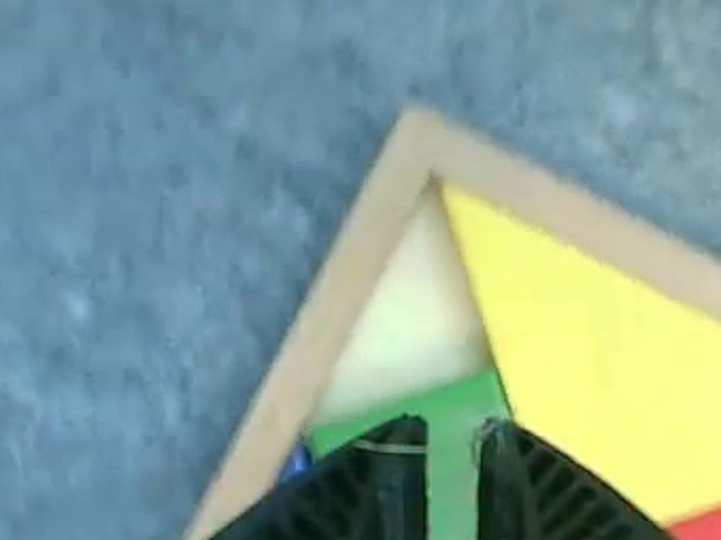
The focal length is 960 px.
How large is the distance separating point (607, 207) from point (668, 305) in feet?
0.068

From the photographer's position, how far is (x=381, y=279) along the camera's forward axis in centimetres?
17.8

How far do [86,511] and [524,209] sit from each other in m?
0.098

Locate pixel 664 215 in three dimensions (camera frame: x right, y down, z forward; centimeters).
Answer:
(5.7, -1.0, 17.4)

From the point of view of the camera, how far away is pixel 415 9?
0.596ft

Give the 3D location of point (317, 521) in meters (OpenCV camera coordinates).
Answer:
(-0.005, 0.027, 0.106)

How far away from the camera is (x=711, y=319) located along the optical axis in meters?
0.164

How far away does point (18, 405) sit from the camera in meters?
0.189

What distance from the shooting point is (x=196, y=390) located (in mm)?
184

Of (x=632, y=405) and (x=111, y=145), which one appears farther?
(x=111, y=145)

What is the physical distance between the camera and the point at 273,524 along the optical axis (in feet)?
0.344

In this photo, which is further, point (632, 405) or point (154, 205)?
point (154, 205)

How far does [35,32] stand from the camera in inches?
7.50

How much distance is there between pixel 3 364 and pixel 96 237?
0.096 ft

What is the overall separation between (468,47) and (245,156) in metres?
0.047

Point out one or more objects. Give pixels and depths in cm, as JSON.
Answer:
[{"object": "tray", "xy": [356, 264], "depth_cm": 17.4}]

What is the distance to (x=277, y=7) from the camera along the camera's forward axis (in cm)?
18.5
